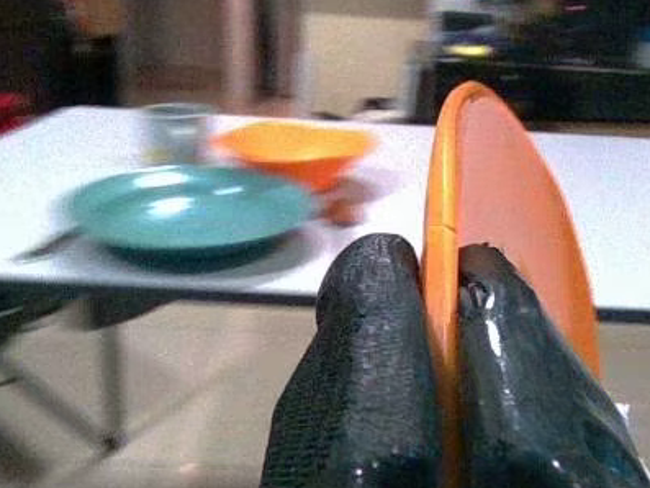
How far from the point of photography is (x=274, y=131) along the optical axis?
83.7 centimetres

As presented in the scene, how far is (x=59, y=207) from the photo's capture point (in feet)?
2.293

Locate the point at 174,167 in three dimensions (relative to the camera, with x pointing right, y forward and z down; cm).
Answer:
(-15.9, 71.6, -8.1)

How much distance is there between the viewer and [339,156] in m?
0.734

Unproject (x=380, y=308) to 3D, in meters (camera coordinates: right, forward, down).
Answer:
(0.006, 0.073, 0.007)

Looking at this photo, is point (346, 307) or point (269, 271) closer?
point (346, 307)

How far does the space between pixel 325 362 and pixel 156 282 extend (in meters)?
0.493

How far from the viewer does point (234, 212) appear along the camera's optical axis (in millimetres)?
663

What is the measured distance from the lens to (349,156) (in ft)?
2.437

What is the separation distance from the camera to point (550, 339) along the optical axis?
0.069 m

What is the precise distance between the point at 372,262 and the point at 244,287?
1.538ft

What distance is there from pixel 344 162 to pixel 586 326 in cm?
55.3

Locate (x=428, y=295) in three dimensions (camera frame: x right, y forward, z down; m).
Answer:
(0.012, 0.077, 0.006)

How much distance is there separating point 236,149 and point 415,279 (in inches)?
28.24

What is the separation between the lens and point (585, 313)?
21.3 cm

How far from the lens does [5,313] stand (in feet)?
2.914

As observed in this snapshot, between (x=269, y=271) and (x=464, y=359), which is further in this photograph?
(x=269, y=271)

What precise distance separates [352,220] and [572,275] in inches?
19.51

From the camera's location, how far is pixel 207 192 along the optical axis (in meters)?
0.698

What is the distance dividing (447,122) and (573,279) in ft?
0.393
